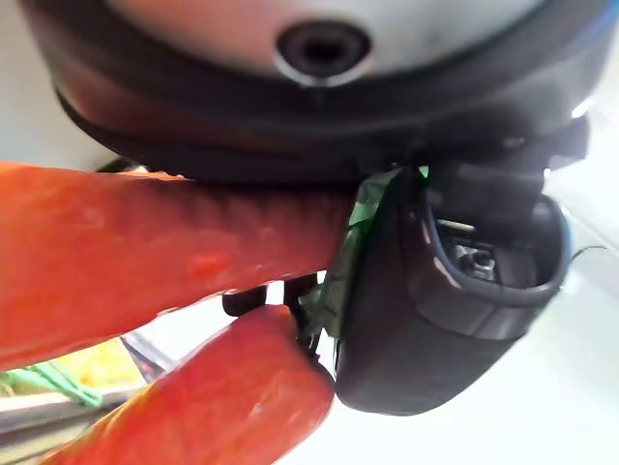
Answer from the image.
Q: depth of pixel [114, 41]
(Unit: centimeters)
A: 4.0 cm
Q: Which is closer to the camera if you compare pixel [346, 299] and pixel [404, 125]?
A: Pixel [404, 125]
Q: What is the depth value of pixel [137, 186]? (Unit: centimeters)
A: 5.7 cm
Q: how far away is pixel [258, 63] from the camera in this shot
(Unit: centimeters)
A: 4.4 cm
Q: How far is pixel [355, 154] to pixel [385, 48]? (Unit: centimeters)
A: 1.8 cm
